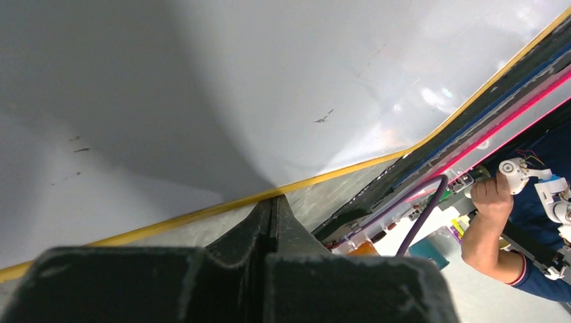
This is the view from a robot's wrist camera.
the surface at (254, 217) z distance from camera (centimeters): 10.5
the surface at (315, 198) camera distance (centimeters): 20.1
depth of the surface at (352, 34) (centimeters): 8.4
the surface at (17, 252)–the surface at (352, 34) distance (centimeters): 11.5
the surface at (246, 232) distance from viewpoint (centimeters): 9.2
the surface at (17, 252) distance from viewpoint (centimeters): 8.2
